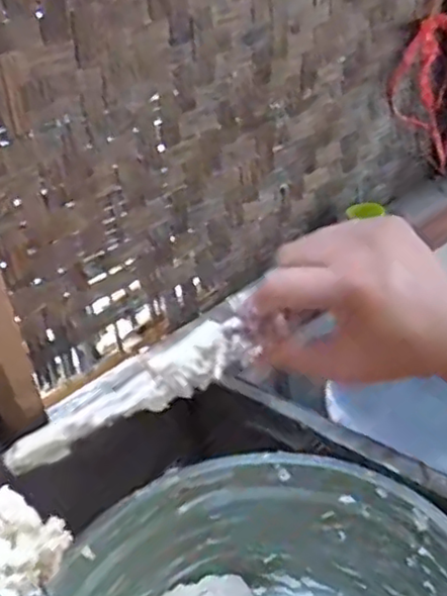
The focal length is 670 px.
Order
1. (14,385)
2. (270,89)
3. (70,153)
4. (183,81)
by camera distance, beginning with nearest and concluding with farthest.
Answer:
(14,385) < (70,153) < (183,81) < (270,89)

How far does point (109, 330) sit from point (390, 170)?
0.728m

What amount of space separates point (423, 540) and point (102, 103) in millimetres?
681

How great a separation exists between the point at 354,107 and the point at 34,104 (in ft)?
2.212

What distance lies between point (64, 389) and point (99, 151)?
14.38 inches

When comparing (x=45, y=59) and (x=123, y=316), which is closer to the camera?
(x=45, y=59)

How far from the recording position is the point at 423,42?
137.2 cm

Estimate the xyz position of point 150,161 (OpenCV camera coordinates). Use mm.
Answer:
(-113, -212, 1022)

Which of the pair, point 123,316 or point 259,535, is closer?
point 259,535

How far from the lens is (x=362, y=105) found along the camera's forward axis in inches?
52.22

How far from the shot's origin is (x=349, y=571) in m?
0.733

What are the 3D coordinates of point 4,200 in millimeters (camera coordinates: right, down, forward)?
(-286, -128, 872)

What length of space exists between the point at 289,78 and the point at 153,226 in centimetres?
37.5

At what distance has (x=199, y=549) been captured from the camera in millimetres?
758

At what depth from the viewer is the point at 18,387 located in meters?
0.834

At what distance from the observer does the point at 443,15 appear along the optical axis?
1387mm

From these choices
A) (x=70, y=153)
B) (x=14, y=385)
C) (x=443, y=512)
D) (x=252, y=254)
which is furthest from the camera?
(x=252, y=254)

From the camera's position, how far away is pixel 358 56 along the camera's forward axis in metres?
1.240

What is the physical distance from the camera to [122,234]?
1.029 meters

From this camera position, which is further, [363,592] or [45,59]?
[45,59]

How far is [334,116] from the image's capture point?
1.263 meters

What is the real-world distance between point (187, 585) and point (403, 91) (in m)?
1.062

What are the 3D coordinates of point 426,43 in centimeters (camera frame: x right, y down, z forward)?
(42.8, -53.8, 137.3)
